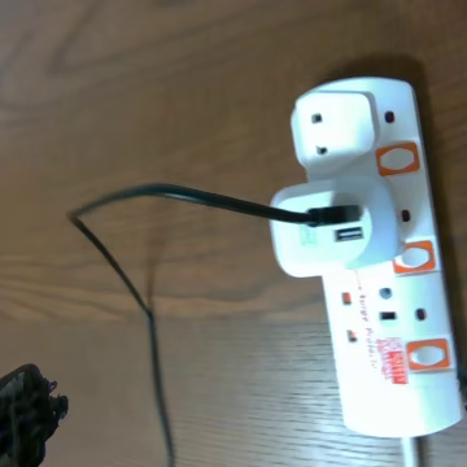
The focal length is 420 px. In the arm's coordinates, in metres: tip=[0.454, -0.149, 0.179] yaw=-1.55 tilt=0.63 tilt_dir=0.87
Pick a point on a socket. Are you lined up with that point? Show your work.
Socket: pixel (388, 306)
Spot straight below the gripper: (384, 287)
Offset right in the picture ≈ 0.002 m
Offset up in the picture ≈ -0.010 m
Picture right, in the arm's axes = (cos(yaw), sin(yaw)) = (cos(-1.55), sin(-1.55)) = (0.021, -1.000)
Picture up, in the arm's axes = (-sin(yaw), cos(yaw)) = (1.000, 0.021)
Move = offset right × picture right + offset up × picture up = 0.002 × (0.021, -1.000) + (-0.010) × (1.000, 0.021) = (-0.010, -0.002) m
New position = tip + move = (0.454, -0.149) + (-0.010, -0.002) = (0.444, -0.151) m
Length of the move = √((-0.010)² + (-0.002)²) = 0.010 m
Lined up (within 0.02 m)? 0.010 < 0.02, so yes
